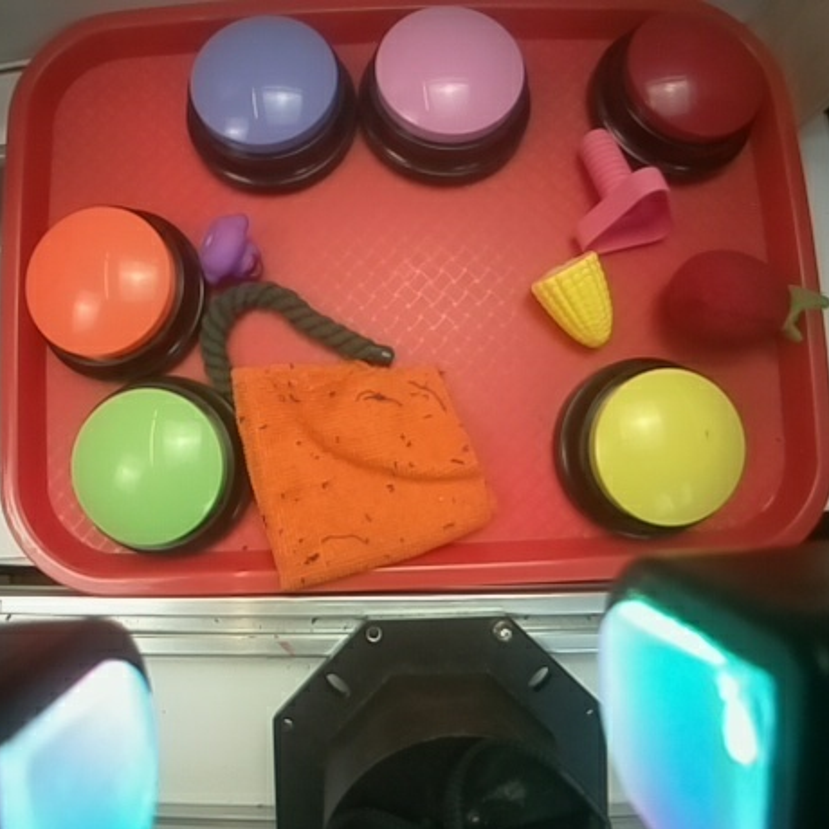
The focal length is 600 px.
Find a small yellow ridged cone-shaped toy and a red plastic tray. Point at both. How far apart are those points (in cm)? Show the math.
Small yellow ridged cone-shaped toy: pixel (577, 298), depth ≈ 27.7 cm
Red plastic tray: pixel (429, 271), depth ≈ 30.0 cm
Offset across the image ≈ 7.0 cm
Depth offset = 30.0 − 27.7 = 2.3 cm
Straight-line distance = √(offset across the image² + depth offset²) = √(7.0² + 2.3²) = 7.4 cm
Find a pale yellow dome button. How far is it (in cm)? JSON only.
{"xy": [667, 446], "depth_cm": 26.2}
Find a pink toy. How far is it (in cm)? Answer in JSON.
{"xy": [626, 197], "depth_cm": 26.6}
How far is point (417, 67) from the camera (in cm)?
27.3
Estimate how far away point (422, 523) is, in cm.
27.9
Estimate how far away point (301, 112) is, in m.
0.275
